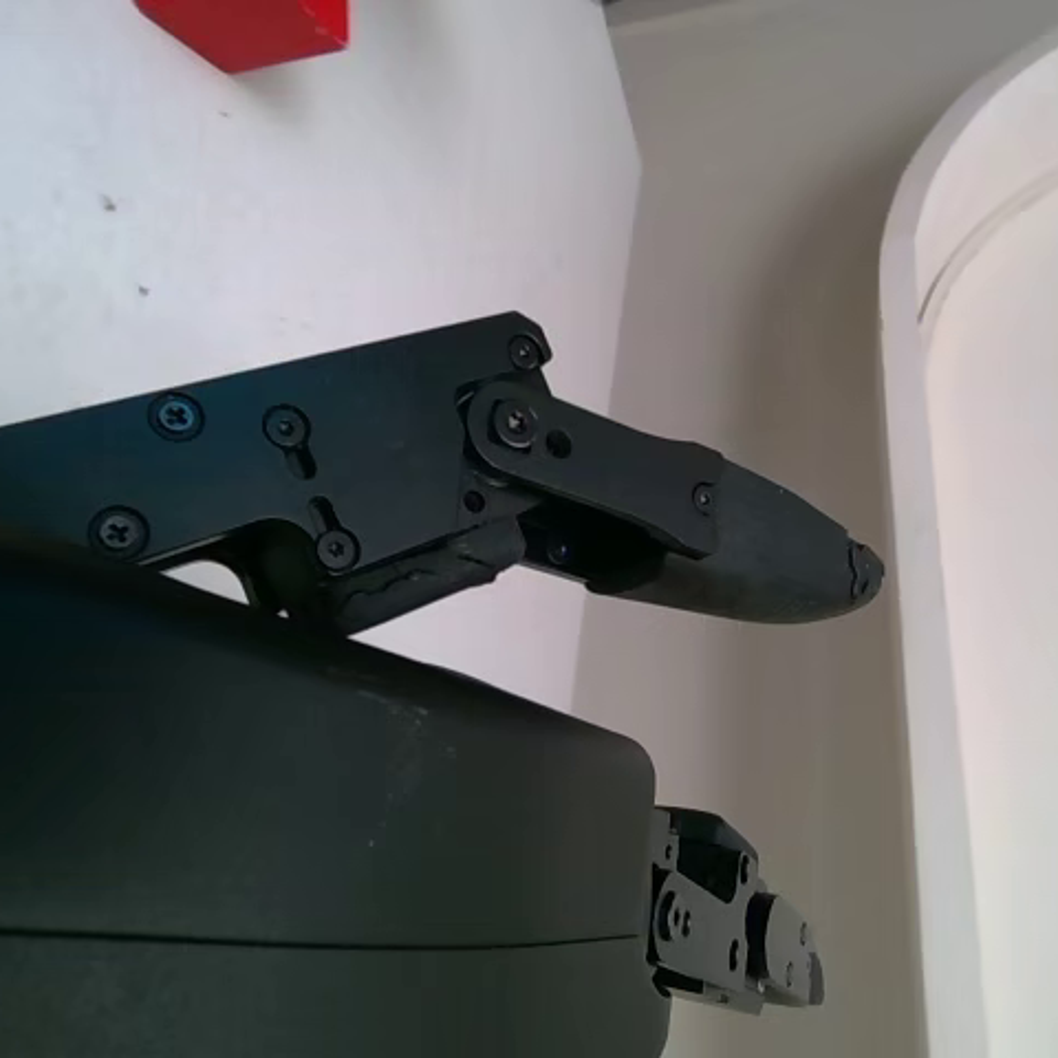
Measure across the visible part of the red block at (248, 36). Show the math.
Actual size ≈ 5.5 cm
Endpoints: (175, 36), (347, 36)
Apparent size = 347 - 175 = 172 px
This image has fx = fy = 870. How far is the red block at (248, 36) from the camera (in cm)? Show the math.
Distance from the camera = focal length * actual size / apparent size = 870 * 5.5 / 172 = 27.8 cm
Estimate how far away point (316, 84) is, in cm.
36.1
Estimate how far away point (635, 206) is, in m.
0.978
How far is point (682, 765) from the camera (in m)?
0.728
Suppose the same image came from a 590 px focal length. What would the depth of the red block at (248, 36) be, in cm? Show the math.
Distance from the camera = focal length * actual size / apparent size = 590 * 5.5 / 172 = 18.9 cm
